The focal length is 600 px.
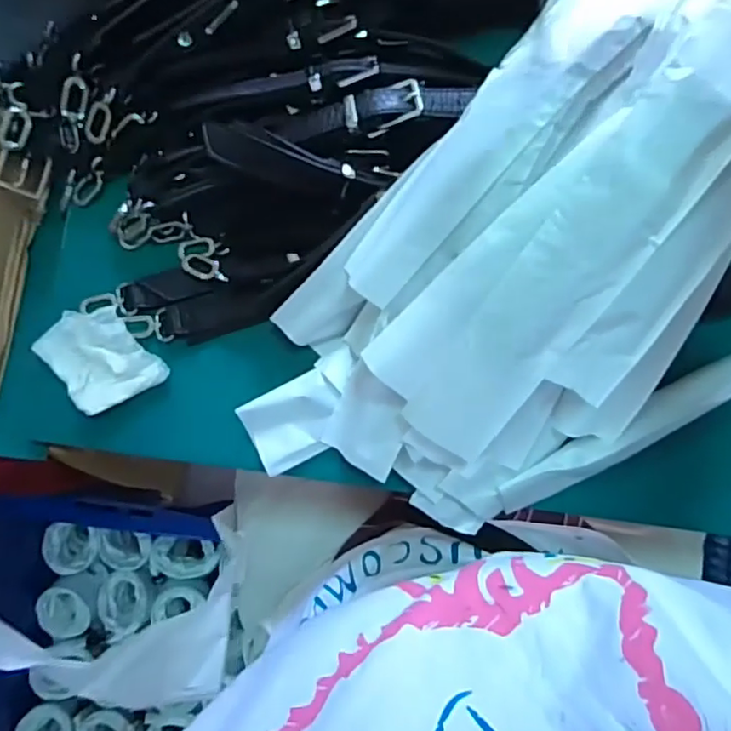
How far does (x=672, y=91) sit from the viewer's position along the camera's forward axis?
303mm

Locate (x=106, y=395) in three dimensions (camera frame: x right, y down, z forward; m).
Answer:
(-0.191, 0.022, 0.446)

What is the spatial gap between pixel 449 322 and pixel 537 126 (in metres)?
0.125

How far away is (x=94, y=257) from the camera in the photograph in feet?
1.556

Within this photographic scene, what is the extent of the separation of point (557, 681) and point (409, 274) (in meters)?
0.247

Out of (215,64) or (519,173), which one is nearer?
(519,173)

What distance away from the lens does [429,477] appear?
431 mm

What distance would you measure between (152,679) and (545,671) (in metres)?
0.229

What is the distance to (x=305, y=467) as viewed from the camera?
44.3cm

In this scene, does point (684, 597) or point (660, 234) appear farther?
point (660, 234)

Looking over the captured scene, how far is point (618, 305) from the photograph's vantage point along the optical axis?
0.339m

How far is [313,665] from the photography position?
267 millimetres

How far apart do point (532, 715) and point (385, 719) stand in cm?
5.6

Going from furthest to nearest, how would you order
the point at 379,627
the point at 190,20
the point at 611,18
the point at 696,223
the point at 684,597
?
the point at 190,20 > the point at 611,18 > the point at 696,223 > the point at 379,627 > the point at 684,597

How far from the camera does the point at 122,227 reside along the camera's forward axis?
17.97 inches

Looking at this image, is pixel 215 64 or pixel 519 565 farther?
pixel 215 64

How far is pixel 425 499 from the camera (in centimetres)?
43.6

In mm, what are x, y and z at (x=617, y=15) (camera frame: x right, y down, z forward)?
(147, -204, 353)

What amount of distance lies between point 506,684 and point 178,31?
444 mm

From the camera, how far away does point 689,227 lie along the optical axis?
319 mm

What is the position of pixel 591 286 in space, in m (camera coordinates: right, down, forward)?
(0.125, -0.044, 0.334)

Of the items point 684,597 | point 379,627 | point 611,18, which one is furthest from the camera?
point 611,18

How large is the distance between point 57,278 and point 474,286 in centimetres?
32.9
